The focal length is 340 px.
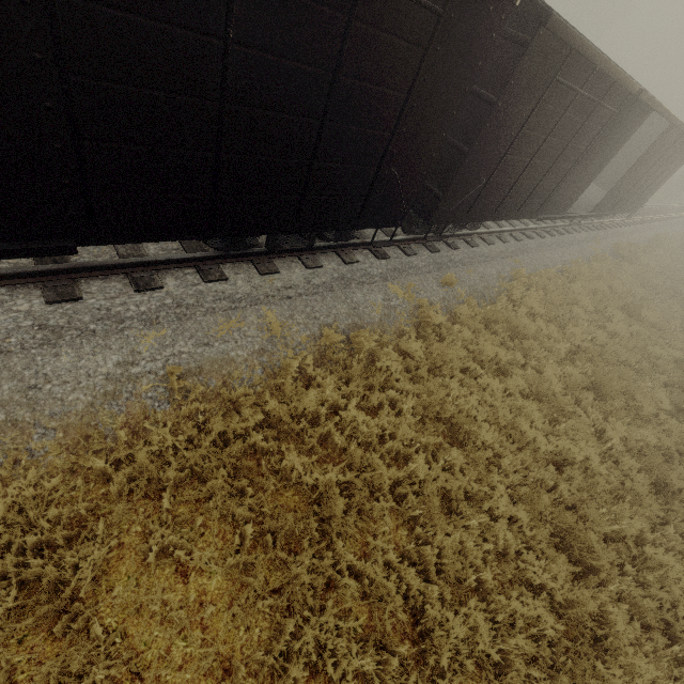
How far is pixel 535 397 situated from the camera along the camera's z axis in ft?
25.0

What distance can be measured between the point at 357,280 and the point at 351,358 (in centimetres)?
216

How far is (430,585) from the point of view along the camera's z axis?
164 inches

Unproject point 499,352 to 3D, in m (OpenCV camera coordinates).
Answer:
(3.43, 0.22, 7.43)

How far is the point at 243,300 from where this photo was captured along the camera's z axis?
591cm

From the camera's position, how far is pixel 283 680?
3158 mm

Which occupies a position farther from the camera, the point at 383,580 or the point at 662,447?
the point at 662,447

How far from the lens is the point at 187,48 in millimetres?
3123

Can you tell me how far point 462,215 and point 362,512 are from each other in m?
6.93

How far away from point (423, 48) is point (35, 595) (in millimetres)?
7282

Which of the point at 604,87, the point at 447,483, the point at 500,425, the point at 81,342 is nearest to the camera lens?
the point at 81,342

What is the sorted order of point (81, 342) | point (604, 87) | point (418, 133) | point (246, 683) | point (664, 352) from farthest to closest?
point (664, 352) → point (604, 87) → point (418, 133) → point (81, 342) → point (246, 683)

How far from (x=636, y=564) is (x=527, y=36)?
28.4ft

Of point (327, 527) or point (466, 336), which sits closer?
point (327, 527)

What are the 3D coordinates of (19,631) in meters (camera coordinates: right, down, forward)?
(-2.89, 2.59, 3.07)

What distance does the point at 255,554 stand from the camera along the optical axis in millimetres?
4047

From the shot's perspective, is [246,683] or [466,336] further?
[466,336]

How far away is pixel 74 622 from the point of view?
10.5ft

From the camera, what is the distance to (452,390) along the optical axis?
261 inches

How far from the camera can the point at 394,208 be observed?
6570 mm

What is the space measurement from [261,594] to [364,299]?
523cm

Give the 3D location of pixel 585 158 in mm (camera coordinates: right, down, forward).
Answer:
(6948, -5238, 9773)
